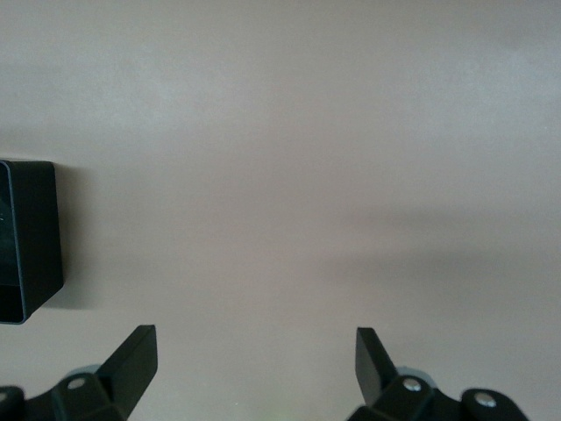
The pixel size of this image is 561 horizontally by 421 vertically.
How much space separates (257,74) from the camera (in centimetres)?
51.0

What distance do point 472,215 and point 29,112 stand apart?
72.6 centimetres

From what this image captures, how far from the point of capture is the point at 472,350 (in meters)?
0.605

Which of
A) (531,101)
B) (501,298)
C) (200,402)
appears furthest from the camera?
(200,402)

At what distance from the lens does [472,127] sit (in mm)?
522

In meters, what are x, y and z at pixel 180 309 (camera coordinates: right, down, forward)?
(-0.181, 0.171, 0.595)

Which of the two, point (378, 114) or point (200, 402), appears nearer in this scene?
point (378, 114)

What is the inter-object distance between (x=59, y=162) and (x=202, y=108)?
250 millimetres

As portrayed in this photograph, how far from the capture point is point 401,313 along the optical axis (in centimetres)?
59.2

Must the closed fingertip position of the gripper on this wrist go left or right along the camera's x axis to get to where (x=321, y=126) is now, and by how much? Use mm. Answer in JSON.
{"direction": "right", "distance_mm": 70}

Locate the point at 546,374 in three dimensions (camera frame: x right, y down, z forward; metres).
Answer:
(0.481, 0.297, 0.614)

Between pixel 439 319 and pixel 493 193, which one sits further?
pixel 439 319

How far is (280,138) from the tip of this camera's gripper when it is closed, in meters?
0.405

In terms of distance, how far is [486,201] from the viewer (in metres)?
0.547

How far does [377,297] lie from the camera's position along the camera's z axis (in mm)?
586

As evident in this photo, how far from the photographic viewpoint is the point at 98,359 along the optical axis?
62.0 centimetres

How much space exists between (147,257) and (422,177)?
47.3cm

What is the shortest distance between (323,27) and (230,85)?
0.162m

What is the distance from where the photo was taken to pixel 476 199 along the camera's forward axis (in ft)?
1.792

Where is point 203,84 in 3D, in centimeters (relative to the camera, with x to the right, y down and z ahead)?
(-12.0, -19.3, 51.3)

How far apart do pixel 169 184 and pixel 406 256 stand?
0.409m

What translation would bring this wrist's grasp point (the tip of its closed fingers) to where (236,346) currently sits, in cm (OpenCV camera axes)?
(-7.3, 18.4, 44.7)

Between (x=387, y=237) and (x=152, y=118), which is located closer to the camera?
(x=152, y=118)

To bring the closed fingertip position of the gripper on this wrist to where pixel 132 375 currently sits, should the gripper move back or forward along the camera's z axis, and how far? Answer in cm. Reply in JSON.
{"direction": "back", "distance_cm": 3.8}

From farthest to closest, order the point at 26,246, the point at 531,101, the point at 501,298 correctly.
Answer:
the point at 501,298
the point at 531,101
the point at 26,246

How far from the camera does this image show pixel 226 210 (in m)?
0.555

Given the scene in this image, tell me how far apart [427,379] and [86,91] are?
75.9cm
